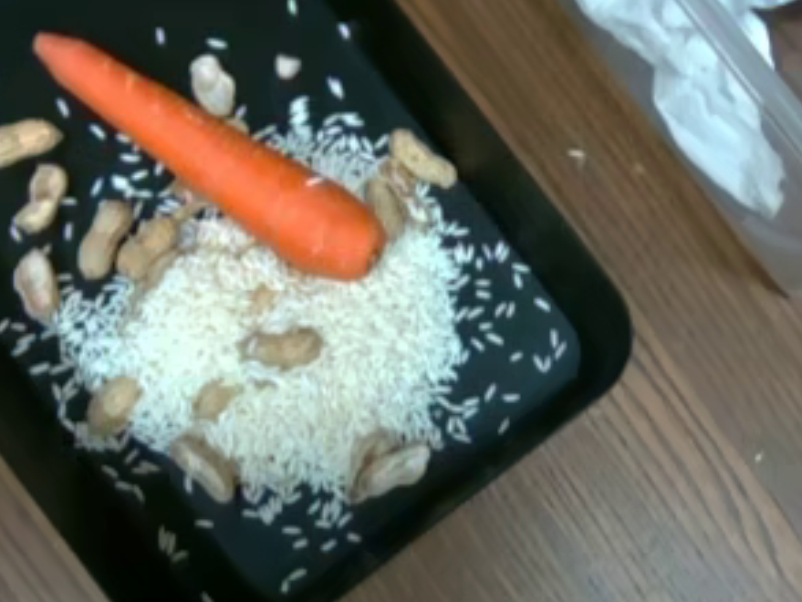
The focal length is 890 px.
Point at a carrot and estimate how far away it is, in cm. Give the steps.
Position in the image: (307, 217)
Edge pixels: (51, 71), (372, 259)
Size in pixels = √((372 - 51)² + (259 - 71)²) = 372 px
Real size ≈ 12.7 cm
Depth = focal length · real size / size in pixels = 890 · 12.7 / 372 = 30.4 cm
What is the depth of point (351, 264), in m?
0.29
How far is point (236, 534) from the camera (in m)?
0.31
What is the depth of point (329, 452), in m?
0.31
